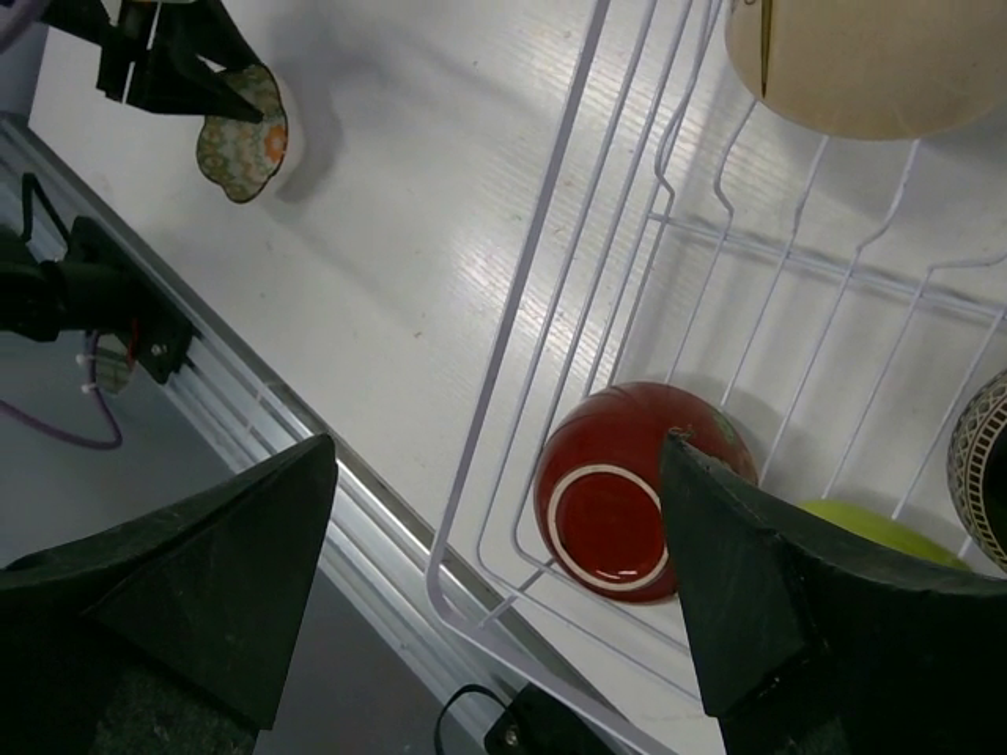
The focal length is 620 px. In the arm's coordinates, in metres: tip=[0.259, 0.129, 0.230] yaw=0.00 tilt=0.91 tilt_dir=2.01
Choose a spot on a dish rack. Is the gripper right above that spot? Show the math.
Dish rack: at (535, 315)
Where the gripper would land: (706, 380)
Offset right in the picture: about -0.105 m
Offset up in the picture: about 0.037 m
Picture right, in the arm's axes = (cos(yaw), sin(yaw)) = (cos(0.00), sin(0.00)) = (1.000, 0.000)
Picture up, in the arm's axes = (-sin(yaw), cos(yaw)) = (0.000, 1.000)
Move = offset right * picture right + offset up * picture up = -0.105 * (1.000, 0.000) + 0.037 * (0.000, 1.000) = (-0.105, 0.037) m
Goal = tip + move = (0.259, 0.129) + (-0.105, 0.037) = (0.154, 0.166) m
Distance to move = sqrt((-0.105)^2 + 0.037^2) = 0.111 m
Lined up (within 0.02 m)? 0.111 >= 0.02, so no
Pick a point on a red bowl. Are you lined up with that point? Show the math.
Red bowl: at (614, 504)
Where the gripper would land: (706, 380)
Offset right in the picture: about -0.019 m
Offset up in the picture: about -0.050 m
Picture right, in the arm's axes = (cos(yaw), sin(yaw)) = (cos(0.00), sin(0.00)) = (1.000, 0.000)
Picture up, in the arm's axes = (-sin(yaw), cos(yaw)) = (0.000, 1.000)
Move = offset right * picture right + offset up * picture up = -0.019 * (1.000, 0.000) + (-0.050) * (0.000, 1.000) = (-0.019, -0.050) m
Goal = tip + move = (0.259, 0.129) + (-0.019, -0.050) = (0.240, 0.079) m
Distance to move = sqrt((-0.019)^2 + (-0.050)^2) = 0.053 m
Lined up (within 0.02 m)? 0.053 >= 0.02, so no
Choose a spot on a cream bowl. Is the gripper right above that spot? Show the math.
Cream bowl: at (856, 63)
Where the gripper would land: (706, 380)
Offset right in the picture: about 0.072 m
Offset up in the picture: about 0.119 m
Picture right, in the arm's axes = (cos(yaw), sin(yaw)) = (cos(0.00), sin(0.00)) = (1.000, 0.000)
Picture up, in the arm's axes = (-sin(yaw), cos(yaw)) = (0.000, 1.000)
Move = offset right * picture right + offset up * picture up = 0.072 * (1.000, 0.000) + 0.119 * (0.000, 1.000) = (0.072, 0.119) m
Goal = tip + move = (0.259, 0.129) + (0.072, 0.119) = (0.331, 0.248) m
Distance to move = sqrt(0.072^2 + 0.119^2) = 0.139 m
Lined up (within 0.02 m)? 0.139 >= 0.02, so no
